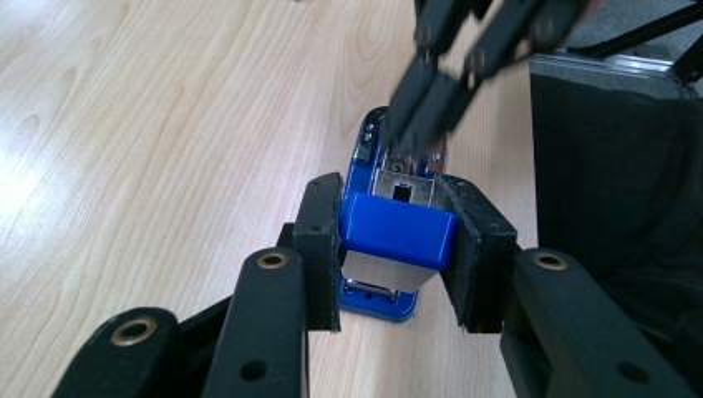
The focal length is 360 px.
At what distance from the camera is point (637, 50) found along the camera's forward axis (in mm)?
1183

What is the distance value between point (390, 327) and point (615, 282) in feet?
0.67

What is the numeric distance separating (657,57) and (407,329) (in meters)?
1.48

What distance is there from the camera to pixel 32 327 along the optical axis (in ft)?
0.61

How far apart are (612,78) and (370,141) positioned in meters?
1.26

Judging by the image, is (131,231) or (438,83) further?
(131,231)

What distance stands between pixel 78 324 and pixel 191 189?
0.09 meters

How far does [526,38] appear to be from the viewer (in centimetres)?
12.4

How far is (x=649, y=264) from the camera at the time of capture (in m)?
0.27

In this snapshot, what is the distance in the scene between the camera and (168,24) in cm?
30.7

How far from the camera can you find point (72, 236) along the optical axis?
0.697ft

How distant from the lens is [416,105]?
5.51 inches

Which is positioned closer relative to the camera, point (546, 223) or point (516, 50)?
point (516, 50)

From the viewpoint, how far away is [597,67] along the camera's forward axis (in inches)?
45.24

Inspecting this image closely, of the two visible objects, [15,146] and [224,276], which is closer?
[224,276]

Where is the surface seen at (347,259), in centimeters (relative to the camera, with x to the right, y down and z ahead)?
(-0.1, 1.5, 9.1)

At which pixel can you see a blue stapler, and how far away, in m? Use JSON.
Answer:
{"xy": [397, 241], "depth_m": 0.085}

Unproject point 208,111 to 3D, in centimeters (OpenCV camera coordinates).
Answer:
(-10.4, -6.3, 25.9)
